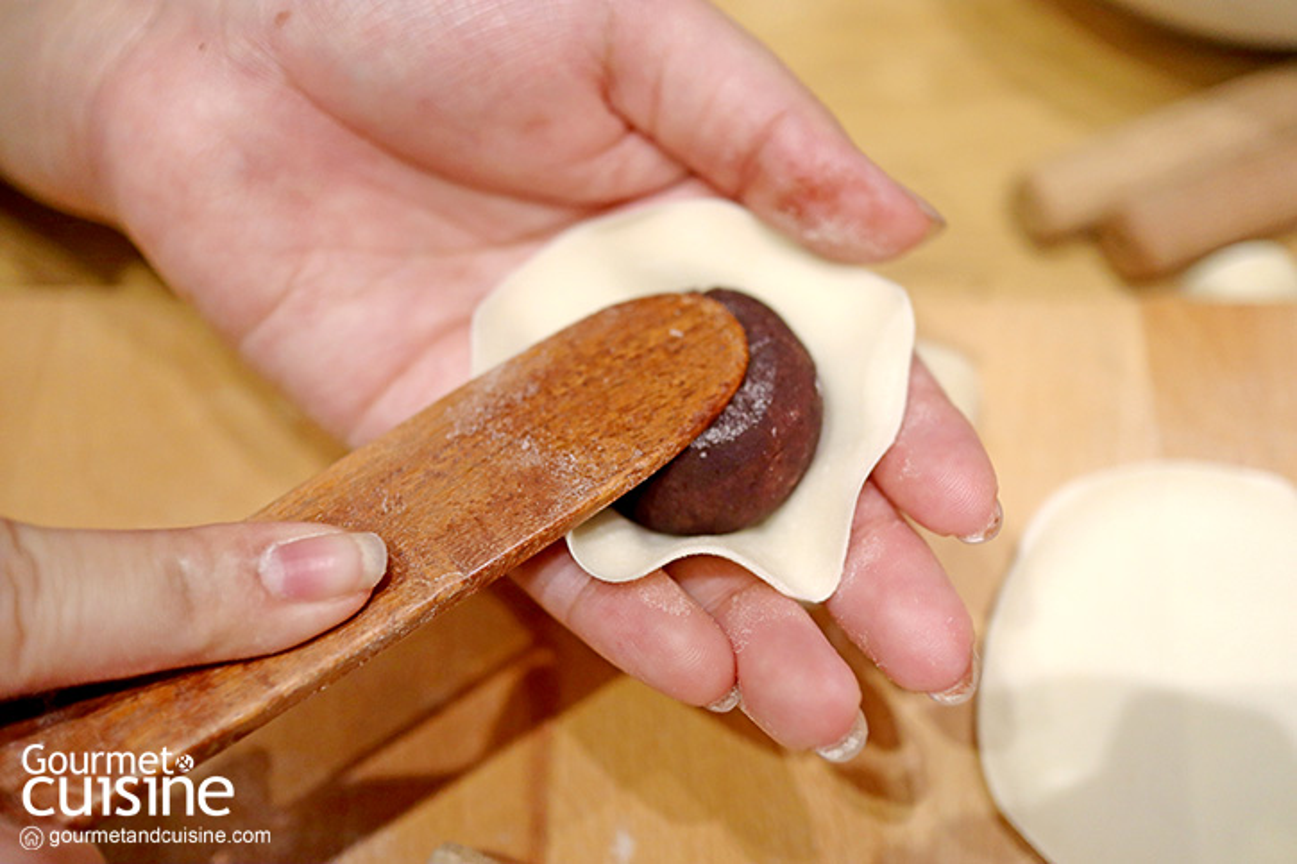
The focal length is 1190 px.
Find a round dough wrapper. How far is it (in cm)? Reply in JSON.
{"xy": [809, 306], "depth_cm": 17.2}
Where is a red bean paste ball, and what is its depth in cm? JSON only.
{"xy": [741, 439], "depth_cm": 15.2}
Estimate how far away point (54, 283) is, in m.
0.21
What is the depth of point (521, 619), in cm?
17.4
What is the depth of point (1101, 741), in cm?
16.1
